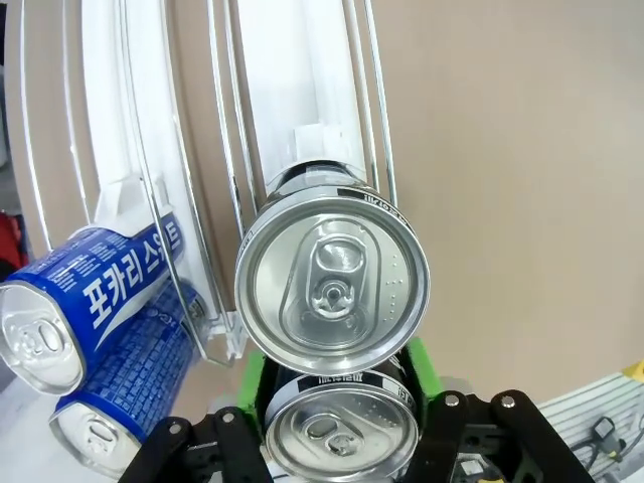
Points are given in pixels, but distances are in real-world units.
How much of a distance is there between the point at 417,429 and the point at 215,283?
178 mm

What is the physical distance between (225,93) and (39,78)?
0.519 feet

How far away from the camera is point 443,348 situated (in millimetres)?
278

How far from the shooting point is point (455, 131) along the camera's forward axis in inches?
8.90

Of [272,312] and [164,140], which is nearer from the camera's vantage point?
[272,312]

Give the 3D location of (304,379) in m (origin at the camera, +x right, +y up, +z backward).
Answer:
(-0.006, -0.041, -0.108)

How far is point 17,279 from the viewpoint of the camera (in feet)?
0.34

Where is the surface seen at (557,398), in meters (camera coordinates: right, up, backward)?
(0.395, -0.254, -0.486)

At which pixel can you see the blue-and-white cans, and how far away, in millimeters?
[96, 303], 124 millimeters

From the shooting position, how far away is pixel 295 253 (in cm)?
9.7

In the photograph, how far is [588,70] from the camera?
21.1 centimetres

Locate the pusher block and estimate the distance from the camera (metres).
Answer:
(322,141), 0.199 metres

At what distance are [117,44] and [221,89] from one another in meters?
0.09

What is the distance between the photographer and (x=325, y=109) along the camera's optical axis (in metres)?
0.21

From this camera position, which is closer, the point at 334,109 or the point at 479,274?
the point at 334,109

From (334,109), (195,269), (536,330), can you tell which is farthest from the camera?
(536,330)

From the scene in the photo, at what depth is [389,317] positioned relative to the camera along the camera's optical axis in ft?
0.33

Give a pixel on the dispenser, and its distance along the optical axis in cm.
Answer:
(293, 91), 21.1 cm

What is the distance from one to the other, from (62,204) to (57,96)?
8.3 cm

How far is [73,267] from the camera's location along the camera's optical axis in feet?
0.41
